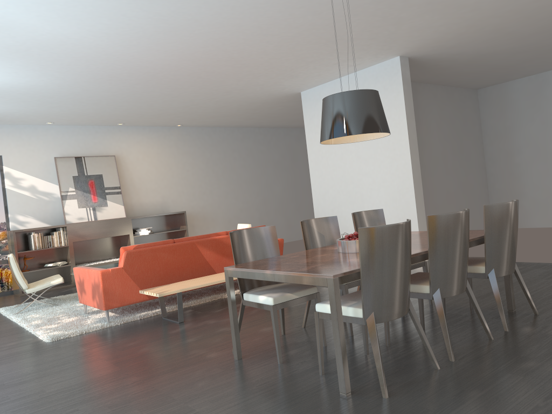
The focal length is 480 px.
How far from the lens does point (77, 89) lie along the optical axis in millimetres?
7103

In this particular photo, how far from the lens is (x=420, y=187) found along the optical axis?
290 inches

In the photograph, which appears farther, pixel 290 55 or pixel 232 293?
pixel 290 55

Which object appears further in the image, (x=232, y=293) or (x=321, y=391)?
(x=232, y=293)

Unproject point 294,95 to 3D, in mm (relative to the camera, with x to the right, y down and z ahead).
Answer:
(347, -2067, 9178)

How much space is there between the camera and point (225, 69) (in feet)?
22.8

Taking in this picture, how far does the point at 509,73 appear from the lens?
9.35 metres

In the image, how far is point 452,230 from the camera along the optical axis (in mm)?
3230

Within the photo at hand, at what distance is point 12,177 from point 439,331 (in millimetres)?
8270

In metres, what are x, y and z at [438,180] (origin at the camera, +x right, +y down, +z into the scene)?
(3.24, -0.44, 9.53)

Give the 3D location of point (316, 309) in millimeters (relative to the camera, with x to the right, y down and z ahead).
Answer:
(268, 699, 3142)

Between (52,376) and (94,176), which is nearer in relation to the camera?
(52,376)

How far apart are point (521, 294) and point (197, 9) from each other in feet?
13.9

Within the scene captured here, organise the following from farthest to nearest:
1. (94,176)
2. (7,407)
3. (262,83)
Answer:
(94,176), (262,83), (7,407)

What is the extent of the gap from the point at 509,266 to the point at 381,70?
4.55 metres

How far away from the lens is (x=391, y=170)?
24.8 ft

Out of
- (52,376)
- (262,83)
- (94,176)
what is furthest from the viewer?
(94,176)

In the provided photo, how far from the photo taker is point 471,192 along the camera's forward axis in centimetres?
1031

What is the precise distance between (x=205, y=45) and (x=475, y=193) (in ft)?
23.4

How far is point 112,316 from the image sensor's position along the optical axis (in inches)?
223

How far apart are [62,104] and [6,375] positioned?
520 cm

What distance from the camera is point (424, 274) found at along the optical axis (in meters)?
3.73

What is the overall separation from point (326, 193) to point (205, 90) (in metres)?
2.80
